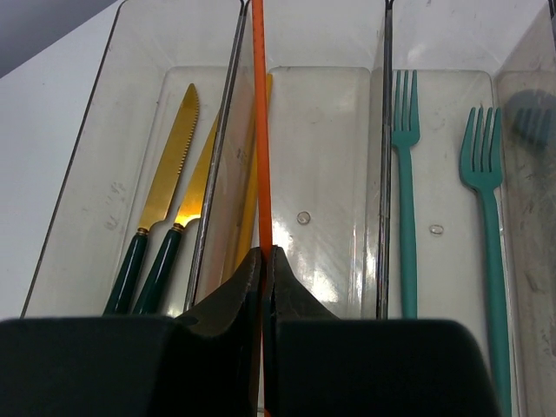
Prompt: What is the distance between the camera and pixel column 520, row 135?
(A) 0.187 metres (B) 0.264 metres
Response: A

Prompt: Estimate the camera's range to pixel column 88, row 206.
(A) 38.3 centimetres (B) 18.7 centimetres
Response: B

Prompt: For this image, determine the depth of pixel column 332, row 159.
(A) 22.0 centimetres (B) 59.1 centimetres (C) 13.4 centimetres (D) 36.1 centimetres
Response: A

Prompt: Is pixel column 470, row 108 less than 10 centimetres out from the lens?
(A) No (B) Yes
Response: A

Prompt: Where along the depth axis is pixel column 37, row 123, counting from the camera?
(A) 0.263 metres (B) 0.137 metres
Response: A

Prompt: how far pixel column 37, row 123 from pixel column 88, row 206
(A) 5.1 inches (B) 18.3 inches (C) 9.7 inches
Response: A

